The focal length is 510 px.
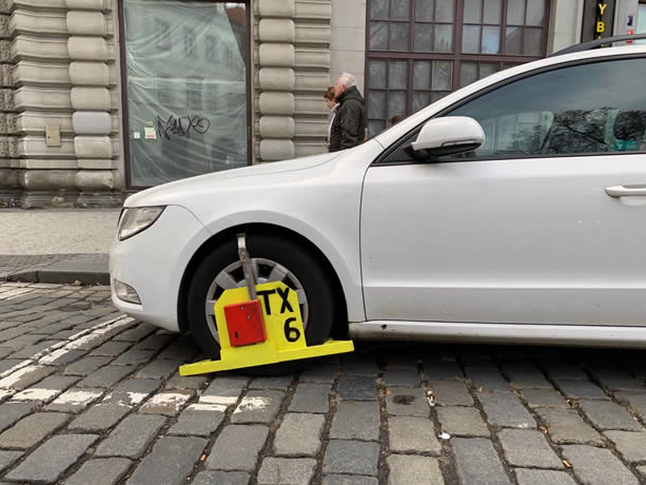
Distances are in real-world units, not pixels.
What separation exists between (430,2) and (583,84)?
27.1ft

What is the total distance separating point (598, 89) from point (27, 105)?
9.29 meters

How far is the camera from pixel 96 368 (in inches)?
110

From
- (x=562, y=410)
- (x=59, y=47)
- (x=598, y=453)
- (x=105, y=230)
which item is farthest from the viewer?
(x=59, y=47)

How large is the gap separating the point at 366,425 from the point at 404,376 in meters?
0.59

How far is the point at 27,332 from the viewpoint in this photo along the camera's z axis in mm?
3429

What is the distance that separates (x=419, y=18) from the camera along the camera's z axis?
32.4ft

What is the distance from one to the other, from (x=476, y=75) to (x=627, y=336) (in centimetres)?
880

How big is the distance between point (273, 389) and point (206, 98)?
8.36 m

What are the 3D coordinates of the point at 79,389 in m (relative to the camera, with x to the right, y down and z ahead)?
(-1.20, 0.72, 2.52)

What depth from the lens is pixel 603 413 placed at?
2.30 metres

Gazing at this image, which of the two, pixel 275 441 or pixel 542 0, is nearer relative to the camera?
pixel 275 441

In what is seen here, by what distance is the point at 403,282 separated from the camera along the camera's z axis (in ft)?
8.31

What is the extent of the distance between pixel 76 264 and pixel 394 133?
13.3 ft

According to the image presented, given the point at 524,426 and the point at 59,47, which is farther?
the point at 59,47

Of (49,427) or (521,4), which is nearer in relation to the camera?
(49,427)

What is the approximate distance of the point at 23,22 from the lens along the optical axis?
8.68 m

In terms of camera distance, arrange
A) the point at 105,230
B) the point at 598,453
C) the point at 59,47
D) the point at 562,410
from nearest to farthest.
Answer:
the point at 598,453, the point at 562,410, the point at 105,230, the point at 59,47

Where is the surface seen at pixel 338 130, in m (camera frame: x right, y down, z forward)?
(0.21, -1.47, 6.74)

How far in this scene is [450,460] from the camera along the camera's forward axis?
75.5 inches

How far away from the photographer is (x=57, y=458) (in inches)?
75.4

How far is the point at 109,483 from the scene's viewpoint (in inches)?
69.6

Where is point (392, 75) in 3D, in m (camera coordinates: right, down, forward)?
(1.36, -3.26, 10.03)
